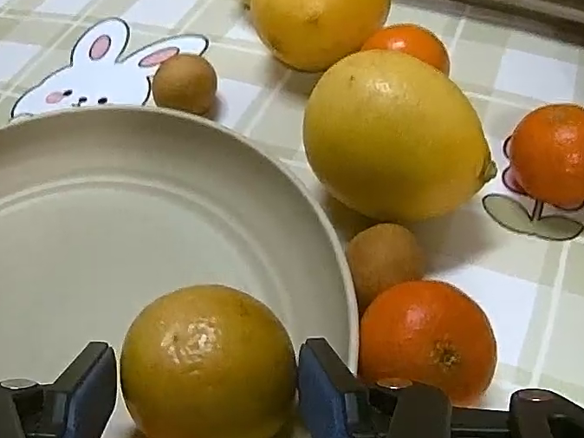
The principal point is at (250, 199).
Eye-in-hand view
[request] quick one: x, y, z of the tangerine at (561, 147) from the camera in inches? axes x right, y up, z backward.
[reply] (4.6, 0.7, -7.5)
